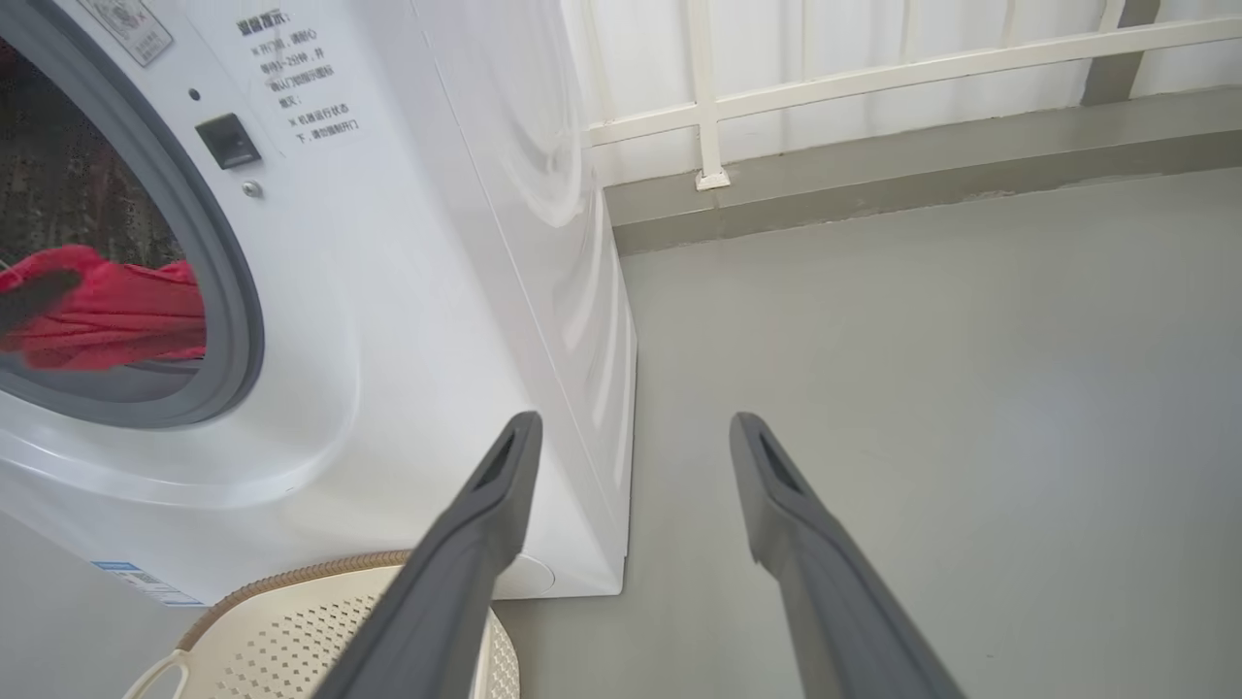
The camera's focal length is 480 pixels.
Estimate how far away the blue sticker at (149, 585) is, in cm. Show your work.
Physical span ≈ 11.2 cm
Edges: (104, 561), (191, 607)
Span in the image = √((191 − 104)² + (607 − 561)²) = 98 px
Depth = focal length × physical span ÷ span in the image = 480 × 11.2 ÷ 98 = 54.9 cm
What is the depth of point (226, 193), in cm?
24.0
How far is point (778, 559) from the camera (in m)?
0.083
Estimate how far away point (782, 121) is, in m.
1.138
